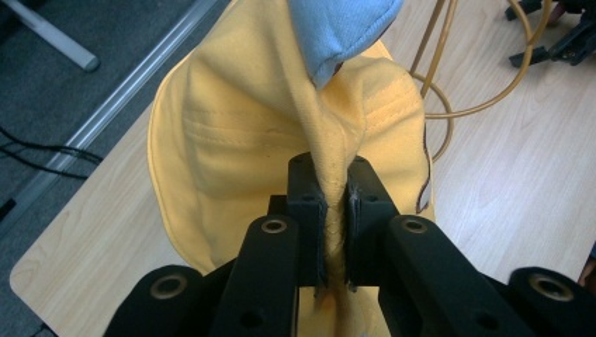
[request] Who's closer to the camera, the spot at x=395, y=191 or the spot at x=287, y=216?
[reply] Between the spot at x=395, y=191 and the spot at x=287, y=216, the one more in the foreground is the spot at x=287, y=216.
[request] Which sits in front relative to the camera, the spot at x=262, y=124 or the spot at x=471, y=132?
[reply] Of the spot at x=262, y=124 and the spot at x=471, y=132, the camera is closer to the spot at x=262, y=124.
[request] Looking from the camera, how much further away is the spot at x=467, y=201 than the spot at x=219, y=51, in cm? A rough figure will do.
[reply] Along the optical axis, the spot at x=467, y=201 lies beyond the spot at x=219, y=51 by 26 centimetres.
